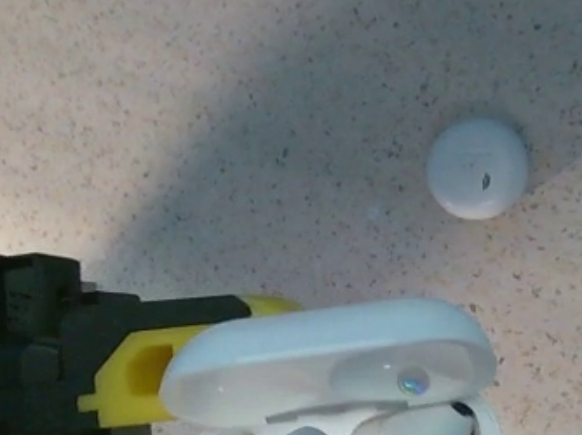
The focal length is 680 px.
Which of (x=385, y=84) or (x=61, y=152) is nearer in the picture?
(x=385, y=84)

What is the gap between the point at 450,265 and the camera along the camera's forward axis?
342mm

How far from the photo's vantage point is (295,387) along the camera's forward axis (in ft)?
0.395

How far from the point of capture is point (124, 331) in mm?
144

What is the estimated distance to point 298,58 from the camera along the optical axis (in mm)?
395

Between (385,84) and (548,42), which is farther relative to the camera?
(385,84)

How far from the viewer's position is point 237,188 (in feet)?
1.318

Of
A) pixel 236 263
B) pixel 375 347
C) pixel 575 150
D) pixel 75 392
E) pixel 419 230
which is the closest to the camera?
pixel 375 347

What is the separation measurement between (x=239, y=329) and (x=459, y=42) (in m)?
0.276

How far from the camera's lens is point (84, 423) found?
14.0 centimetres

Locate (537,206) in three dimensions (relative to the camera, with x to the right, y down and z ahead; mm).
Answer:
(121, -6, 327)

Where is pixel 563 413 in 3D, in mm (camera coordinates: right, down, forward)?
(129, 93, 308)

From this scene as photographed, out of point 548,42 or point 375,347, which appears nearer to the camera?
point 375,347

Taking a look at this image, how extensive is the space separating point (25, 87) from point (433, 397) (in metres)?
0.434

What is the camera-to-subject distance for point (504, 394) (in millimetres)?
321

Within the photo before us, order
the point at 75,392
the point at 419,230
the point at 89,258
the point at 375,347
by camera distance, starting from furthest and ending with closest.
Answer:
1. the point at 89,258
2. the point at 419,230
3. the point at 75,392
4. the point at 375,347

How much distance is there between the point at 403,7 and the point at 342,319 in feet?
0.953

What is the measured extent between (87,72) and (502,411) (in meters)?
0.332

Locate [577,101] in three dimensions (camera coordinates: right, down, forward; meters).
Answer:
(0.139, -0.056, 0.325)

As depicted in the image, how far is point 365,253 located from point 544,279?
94mm

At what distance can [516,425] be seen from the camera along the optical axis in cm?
31.7

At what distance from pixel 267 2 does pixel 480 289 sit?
0.680 ft

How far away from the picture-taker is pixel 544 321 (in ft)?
1.043
